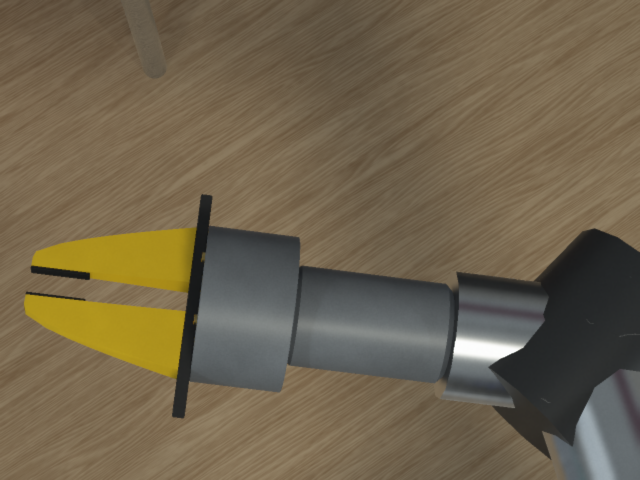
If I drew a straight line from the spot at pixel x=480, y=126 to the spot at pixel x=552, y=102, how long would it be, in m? about 0.09 meters
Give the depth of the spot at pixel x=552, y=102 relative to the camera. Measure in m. about 1.79 meters
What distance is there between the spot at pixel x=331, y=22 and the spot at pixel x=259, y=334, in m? about 1.13 meters
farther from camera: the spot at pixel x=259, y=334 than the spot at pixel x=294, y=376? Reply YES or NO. NO
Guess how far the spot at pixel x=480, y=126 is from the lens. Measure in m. about 1.78 meters
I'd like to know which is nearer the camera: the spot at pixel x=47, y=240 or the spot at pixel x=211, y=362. the spot at pixel x=211, y=362
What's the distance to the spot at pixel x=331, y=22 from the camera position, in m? about 1.81 meters
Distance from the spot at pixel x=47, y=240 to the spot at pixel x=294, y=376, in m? about 0.32 meters
